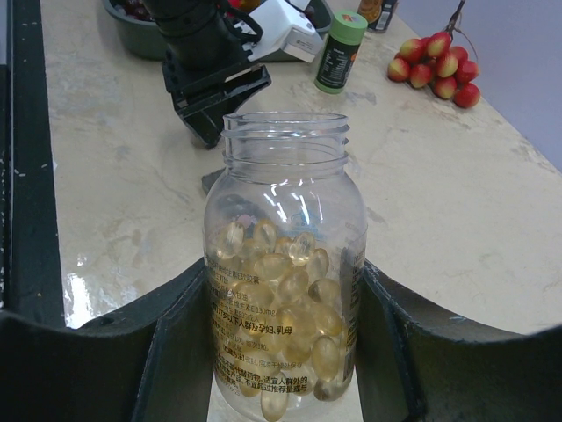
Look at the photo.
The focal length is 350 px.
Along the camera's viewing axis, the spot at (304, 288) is 9.0cm out.
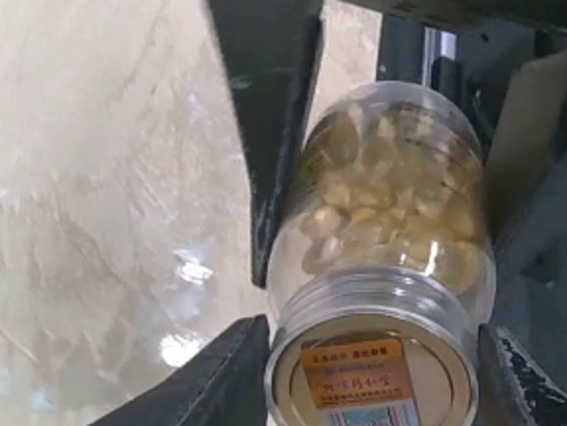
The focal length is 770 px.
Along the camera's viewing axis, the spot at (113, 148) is 34.8cm out.
